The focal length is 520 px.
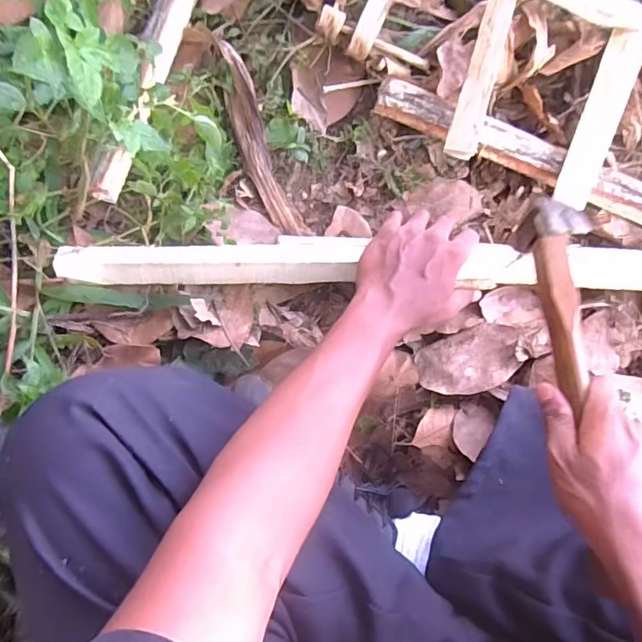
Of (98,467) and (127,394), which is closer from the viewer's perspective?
(98,467)

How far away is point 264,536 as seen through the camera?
0.901 ft

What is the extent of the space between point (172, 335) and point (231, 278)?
0.078 meters

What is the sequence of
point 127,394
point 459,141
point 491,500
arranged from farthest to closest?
point 459,141 → point 491,500 → point 127,394

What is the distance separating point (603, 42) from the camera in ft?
1.770

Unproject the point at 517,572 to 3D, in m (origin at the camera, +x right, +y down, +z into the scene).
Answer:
(0.153, 0.197, 0.405)

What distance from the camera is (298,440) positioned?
0.317 metres

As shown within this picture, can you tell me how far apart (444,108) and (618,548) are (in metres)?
0.426

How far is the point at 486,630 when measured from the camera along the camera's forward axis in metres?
0.414

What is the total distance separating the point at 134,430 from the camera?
1.022 ft

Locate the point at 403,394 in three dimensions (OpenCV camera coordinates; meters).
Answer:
(0.081, 0.072, 0.511)

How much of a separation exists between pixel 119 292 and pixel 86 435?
0.748 feet

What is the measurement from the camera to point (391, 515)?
471 mm

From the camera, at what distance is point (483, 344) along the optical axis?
51.9 cm

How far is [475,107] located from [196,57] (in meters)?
0.291

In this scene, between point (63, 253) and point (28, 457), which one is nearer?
point (28, 457)

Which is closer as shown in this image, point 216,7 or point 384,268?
point 384,268

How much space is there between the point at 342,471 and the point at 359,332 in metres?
0.154

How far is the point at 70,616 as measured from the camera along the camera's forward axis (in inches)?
11.53

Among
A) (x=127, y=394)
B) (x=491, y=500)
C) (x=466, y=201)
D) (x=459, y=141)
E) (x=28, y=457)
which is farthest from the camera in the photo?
(x=466, y=201)

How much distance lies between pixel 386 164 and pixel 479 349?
0.712 feet

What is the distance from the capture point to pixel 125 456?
303 millimetres

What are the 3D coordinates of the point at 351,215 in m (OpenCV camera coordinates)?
(0.032, -0.112, 0.550)
